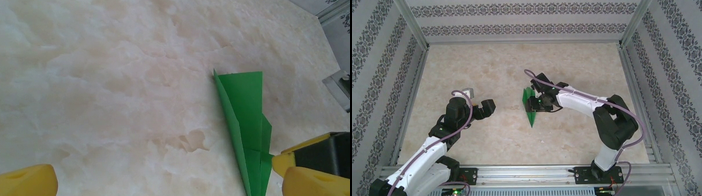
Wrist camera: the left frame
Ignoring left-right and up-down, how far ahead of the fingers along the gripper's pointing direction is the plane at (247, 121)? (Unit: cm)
18.2 centimeters or so.
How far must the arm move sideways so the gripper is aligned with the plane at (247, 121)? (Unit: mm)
101 millimeters to the right, approximately.
